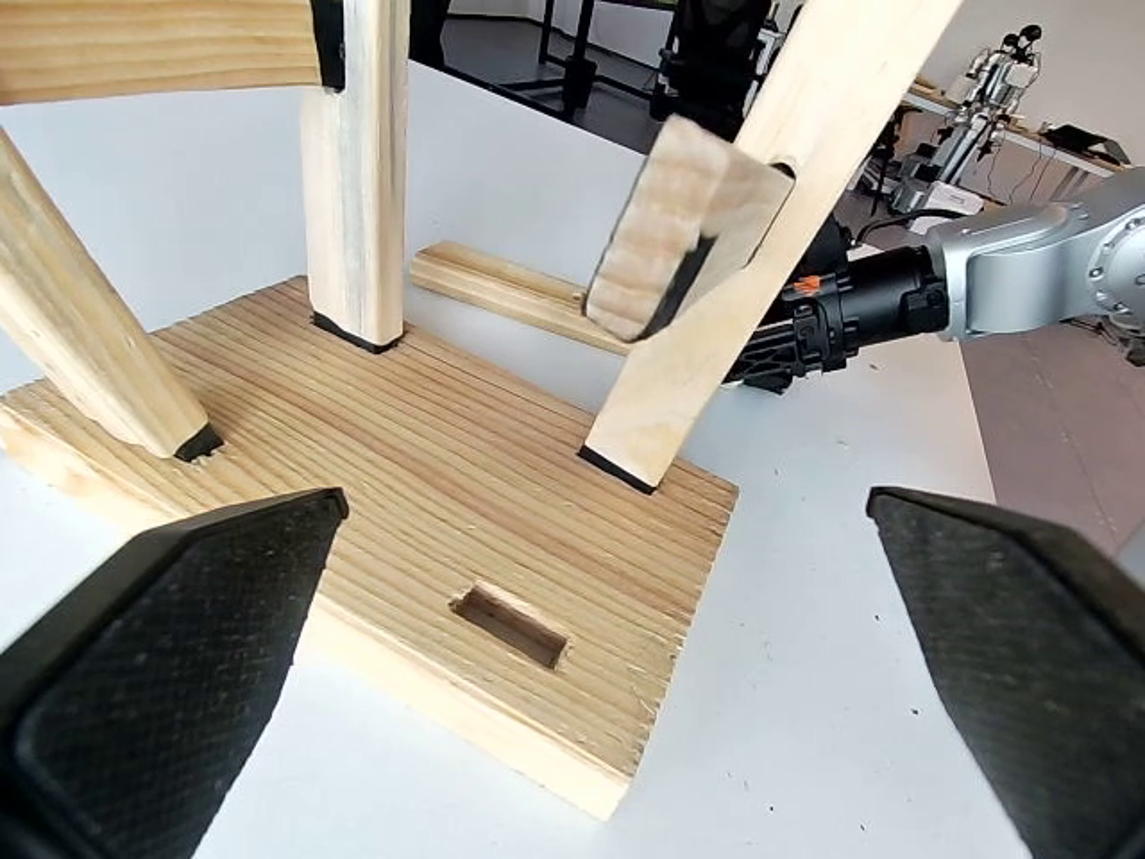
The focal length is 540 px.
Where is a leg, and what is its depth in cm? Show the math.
Position in the image: (355, 126)
Endpoints: (305, 173), (403, 175)
Apparent size = sqrt((403 - 305)^2 + (175 - 173)^2) = 98 px
True size ≈ 3.6 cm
Distance from the camera = focal length * true size / apparent size = 540 * 3.6 / 98 = 19.8 cm
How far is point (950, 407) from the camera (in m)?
0.402
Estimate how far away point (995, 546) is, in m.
0.067
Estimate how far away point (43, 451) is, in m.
0.176
